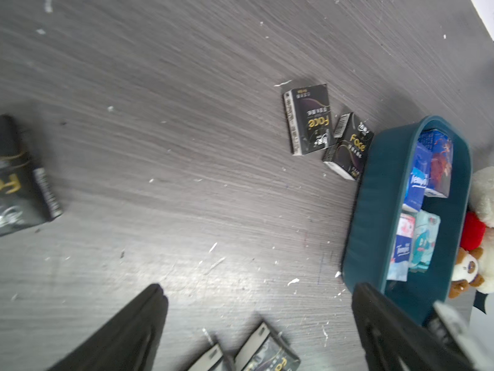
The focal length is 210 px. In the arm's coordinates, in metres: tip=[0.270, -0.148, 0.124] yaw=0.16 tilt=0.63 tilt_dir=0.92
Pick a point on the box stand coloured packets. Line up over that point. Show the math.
Box stand coloured packets: pixel (415, 182)
Going straight down, the gripper lands at: (199, 231)
Error right in the image ≈ 0.233 m
Error up in the image ≈ 0.039 m
Image right, in the arm's axes = (cos(yaw), sin(yaw)) = (cos(0.16), sin(0.16)) = (0.987, 0.159)
Image up, in the arm's axes = (-sin(yaw), cos(yaw)) = (-0.159, 0.987)
Move = error right × image right + error up × image up = 0.233 × (0.987, 0.159) + 0.039 × (-0.159, 0.987) = (0.224, 0.076) m
Goal = tip + move = (0.270, -0.148) + (0.224, 0.076) = (0.494, -0.072) m
Distance to move = √(0.224² + 0.076²) = 0.237 m
Lined up before the move (within 0.02 m)? 0.237 ≥ 0.02, so no
